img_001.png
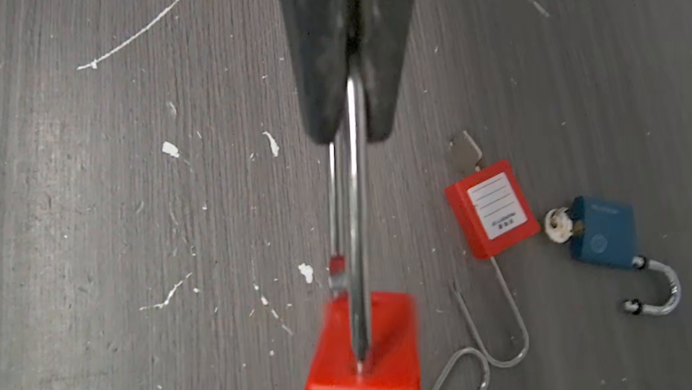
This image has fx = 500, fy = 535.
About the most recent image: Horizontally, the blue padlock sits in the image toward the right.
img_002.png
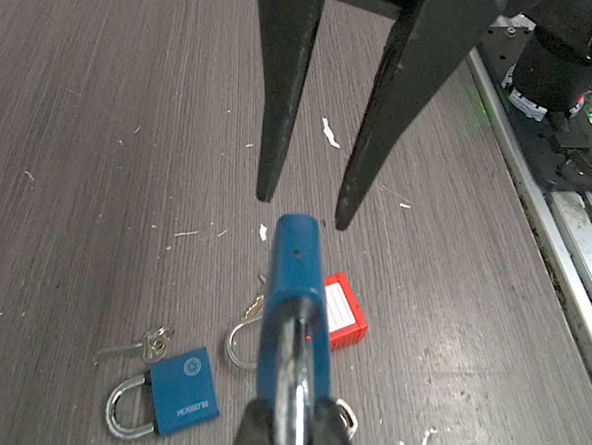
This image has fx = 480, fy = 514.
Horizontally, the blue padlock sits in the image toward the left.
